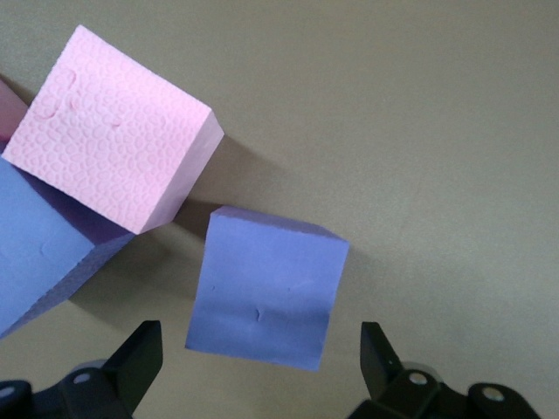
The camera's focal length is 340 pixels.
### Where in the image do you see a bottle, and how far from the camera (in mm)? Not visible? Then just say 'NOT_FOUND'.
NOT_FOUND

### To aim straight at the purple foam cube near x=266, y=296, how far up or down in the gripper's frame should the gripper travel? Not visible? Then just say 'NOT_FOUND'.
Up: 32 millimetres

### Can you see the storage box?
No

